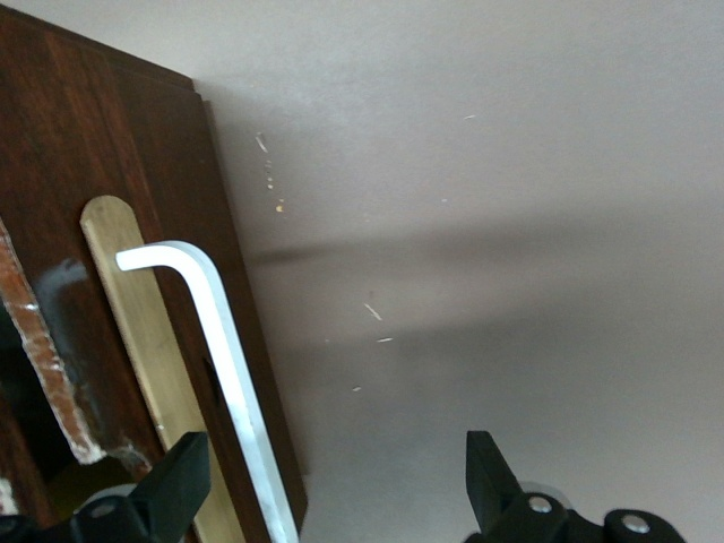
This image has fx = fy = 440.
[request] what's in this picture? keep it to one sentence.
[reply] a dark brown wooden piece with a brass-coloured plate and a silver lever handle stands against a plain grey-white surface, with black gripper fingers showing at the bottom.
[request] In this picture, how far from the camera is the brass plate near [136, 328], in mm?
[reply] 163 millimeters
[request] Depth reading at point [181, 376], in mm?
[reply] 187 millimeters
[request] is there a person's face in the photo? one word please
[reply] no
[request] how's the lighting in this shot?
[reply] fairly dim, with soft shadows
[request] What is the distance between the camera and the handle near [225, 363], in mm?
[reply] 172 millimeters
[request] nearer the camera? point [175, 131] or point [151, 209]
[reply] point [151, 209]
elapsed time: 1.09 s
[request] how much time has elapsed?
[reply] 1.09 s
